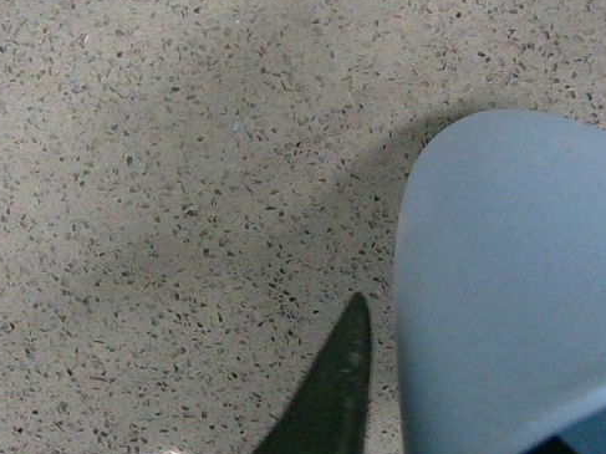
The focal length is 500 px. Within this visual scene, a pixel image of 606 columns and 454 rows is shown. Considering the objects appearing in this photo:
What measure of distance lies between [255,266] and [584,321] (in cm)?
12.7

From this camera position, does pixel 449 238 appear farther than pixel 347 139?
No

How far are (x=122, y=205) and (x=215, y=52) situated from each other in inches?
2.48

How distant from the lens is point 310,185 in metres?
0.170

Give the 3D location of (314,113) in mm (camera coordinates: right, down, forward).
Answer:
(4, -39, 169)

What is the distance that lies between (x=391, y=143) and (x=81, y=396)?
142 millimetres

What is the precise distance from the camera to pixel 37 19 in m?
0.183

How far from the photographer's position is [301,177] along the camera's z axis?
171 mm

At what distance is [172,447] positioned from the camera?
7.09 inches

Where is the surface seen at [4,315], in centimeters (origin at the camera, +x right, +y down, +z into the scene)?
(-10.8, 3.2, 18.7)

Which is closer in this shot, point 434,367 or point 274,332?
point 434,367

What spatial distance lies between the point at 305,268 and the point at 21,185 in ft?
0.351

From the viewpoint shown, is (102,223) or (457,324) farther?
(102,223)

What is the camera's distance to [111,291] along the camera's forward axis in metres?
0.181

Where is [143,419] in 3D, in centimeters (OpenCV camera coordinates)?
(-5.6, 6.8, 18.1)

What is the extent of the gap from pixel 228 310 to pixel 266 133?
63 mm

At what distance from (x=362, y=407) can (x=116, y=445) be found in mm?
146

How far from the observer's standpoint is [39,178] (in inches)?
7.24

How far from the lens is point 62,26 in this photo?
181 millimetres

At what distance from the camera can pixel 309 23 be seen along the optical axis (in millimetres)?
169

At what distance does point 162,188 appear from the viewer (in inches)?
6.99
